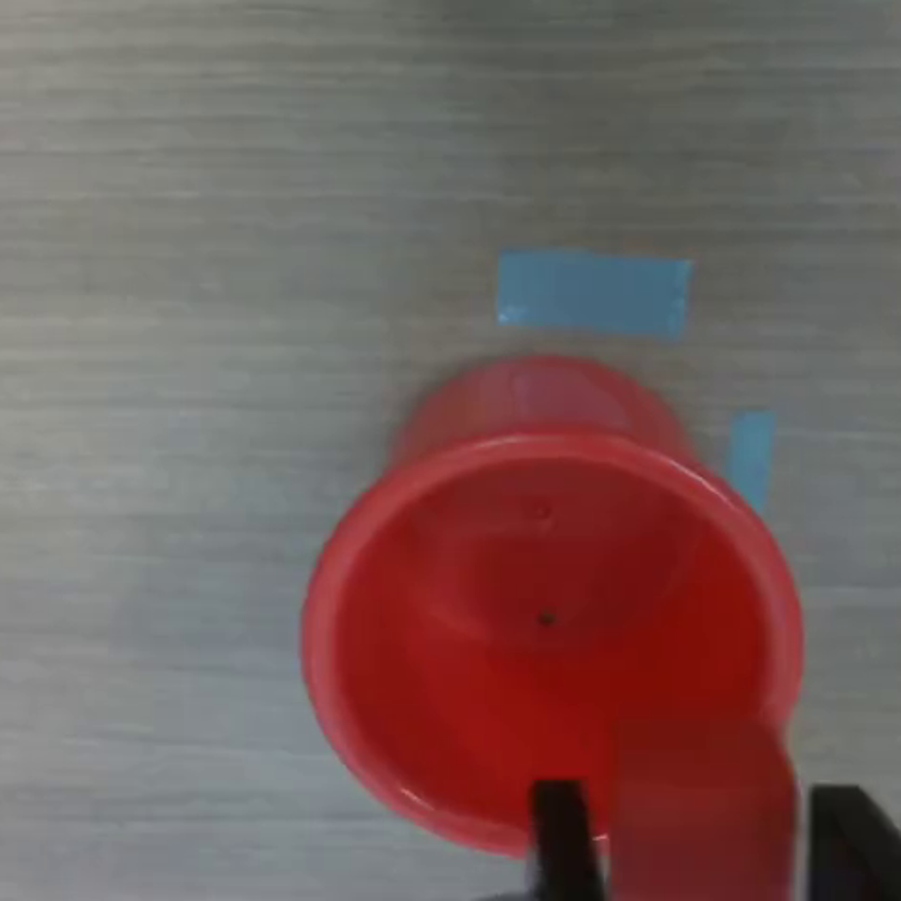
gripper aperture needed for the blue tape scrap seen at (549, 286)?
Approx. 1.7cm.
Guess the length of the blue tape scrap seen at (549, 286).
Approx. 4.3cm.
